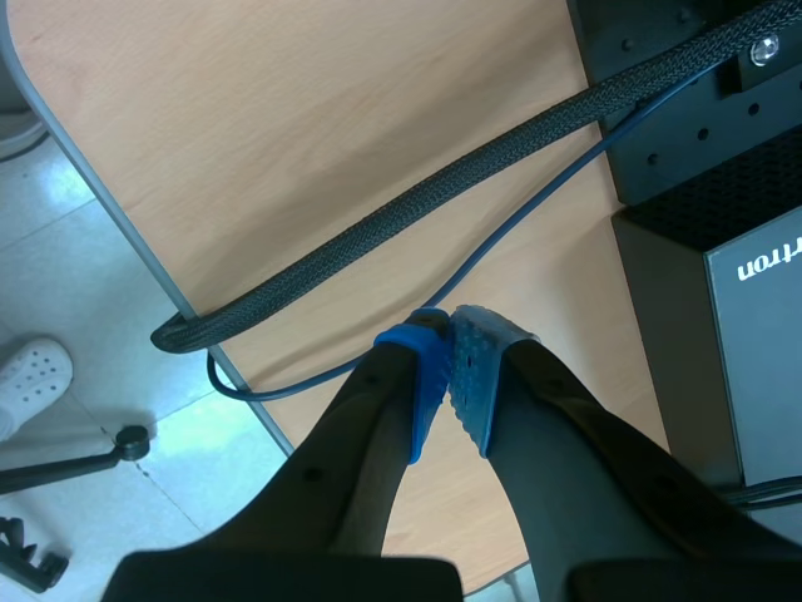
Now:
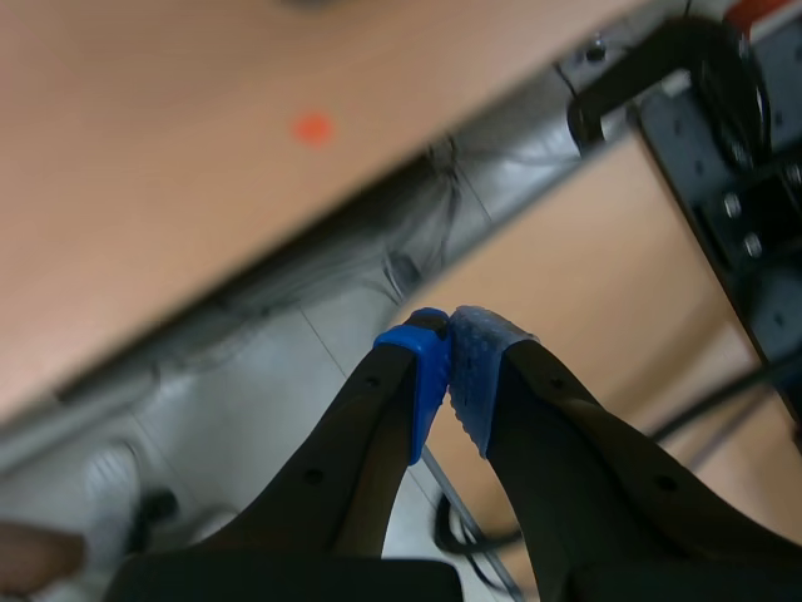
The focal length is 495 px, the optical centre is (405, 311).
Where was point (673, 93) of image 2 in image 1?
out of view
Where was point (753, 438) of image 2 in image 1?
[568, 217]
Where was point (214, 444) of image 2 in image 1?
[20, 263]
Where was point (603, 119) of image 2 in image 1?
out of view
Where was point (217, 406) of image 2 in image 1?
[18, 217]
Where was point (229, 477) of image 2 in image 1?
[45, 302]
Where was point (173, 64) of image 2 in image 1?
out of view
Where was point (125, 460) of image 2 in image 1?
out of view
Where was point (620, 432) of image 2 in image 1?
on the gripper
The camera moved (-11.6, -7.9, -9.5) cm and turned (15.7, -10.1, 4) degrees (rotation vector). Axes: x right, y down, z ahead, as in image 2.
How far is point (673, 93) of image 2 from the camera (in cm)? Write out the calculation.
Same point in image 1: out of view, so can't triangulate
Estimated depth ~ 32.9 cm
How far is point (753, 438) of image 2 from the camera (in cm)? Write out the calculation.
Same point in image 1: (568, 217)
Lens distortion: small
With the camera's turn undone = (568, 217) rotated by (-15.7, 10.1, -4) degrees = (665, 337)
Disparity in y = 337 - 438 = -101 px
Pixels from centre = 337 - 311 = 26 px
Depth = (focal length * move down - pixels from centre * move ahead) / disparity = (495 * (-7.9) - 26 * (-9.5)) / (-101) = (-3910.5 - (-247)) / (-101) = -3663.5 / (-101) = 36.3 cm
